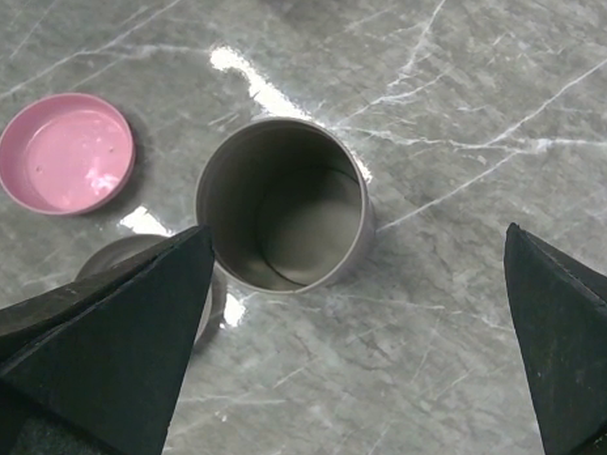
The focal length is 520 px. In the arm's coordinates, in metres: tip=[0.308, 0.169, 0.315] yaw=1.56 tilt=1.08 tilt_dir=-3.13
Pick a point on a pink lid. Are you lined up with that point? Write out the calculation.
Pink lid: at (67, 154)
Going straight down, the gripper lands at: (387, 267)
Offset right in the picture ≈ -0.291 m
Offset up in the picture ≈ 0.099 m
Picture right, in the arm's axes = (cos(yaw), sin(yaw)) = (cos(1.56), sin(1.56)) = (0.011, 1.000)
Picture up, in the arm's axes = (-sin(yaw), cos(yaw)) = (-1.000, 0.011)
Move = offset right * picture right + offset up * picture up = -0.291 * (0.011, 1.000) + 0.099 * (-1.000, 0.011) = (-0.102, -0.290) m
Goal = tip + move = (0.308, 0.169) + (-0.102, -0.290) = (0.206, -0.121) m
Distance to move = sqrt((-0.102)^2 + (-0.290)^2) = 0.307 m
Lined up (within 0.02 m)? 0.307 >= 0.02, so no
